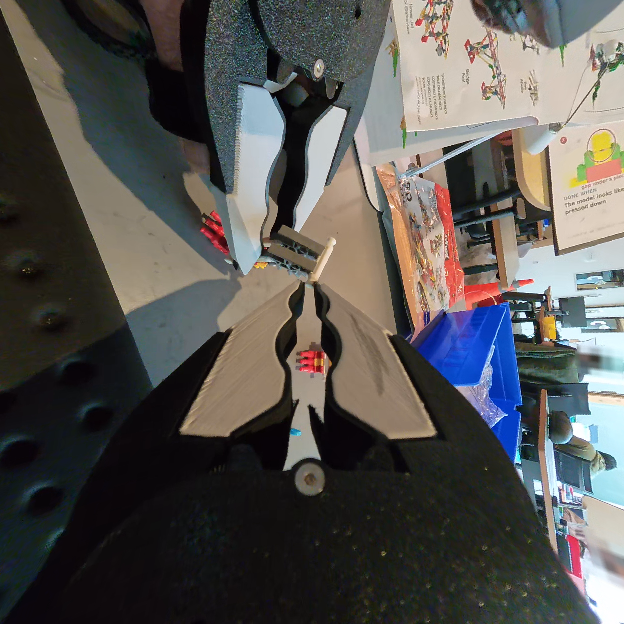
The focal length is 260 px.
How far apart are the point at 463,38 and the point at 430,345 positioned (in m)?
0.341

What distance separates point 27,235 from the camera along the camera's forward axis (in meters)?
0.103

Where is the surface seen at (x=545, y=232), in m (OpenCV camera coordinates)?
(4.078, -1.388, 4.572)

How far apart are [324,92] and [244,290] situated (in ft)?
0.419

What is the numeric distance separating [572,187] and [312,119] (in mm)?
293

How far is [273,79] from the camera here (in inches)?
4.05

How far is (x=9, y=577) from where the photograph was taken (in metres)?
0.095

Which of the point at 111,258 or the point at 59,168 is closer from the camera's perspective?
the point at 59,168

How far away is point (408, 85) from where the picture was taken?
184 mm

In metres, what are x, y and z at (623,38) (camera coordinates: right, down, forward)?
(0.282, -0.247, 0.236)

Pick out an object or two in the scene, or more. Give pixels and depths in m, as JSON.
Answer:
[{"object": "white rod", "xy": [320, 260], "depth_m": 0.154}, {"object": "blue bin", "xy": [466, 347], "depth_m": 0.357}, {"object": "grey bars", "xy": [291, 256], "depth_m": 0.154}]

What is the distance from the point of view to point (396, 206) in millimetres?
353

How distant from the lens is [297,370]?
0.759 ft

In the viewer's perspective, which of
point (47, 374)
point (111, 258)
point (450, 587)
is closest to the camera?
point (450, 587)

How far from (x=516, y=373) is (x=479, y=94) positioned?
0.490 m

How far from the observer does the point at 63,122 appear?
129 millimetres

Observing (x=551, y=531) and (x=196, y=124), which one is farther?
(x=551, y=531)

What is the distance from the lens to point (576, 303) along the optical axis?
4505 mm
